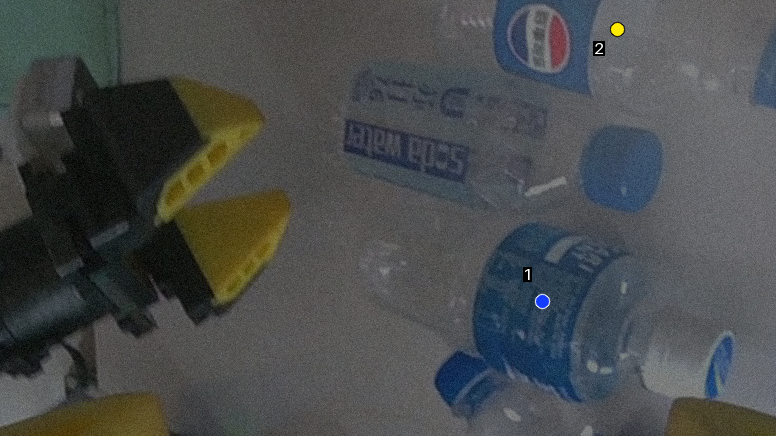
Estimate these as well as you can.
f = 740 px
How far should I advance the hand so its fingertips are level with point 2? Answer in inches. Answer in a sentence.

It's 7 inches.

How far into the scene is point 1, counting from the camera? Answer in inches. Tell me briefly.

Roughly 11 inches from the viewpoint.

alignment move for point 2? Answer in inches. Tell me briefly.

About 3 inches right and 0 inches up.

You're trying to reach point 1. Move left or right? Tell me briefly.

right

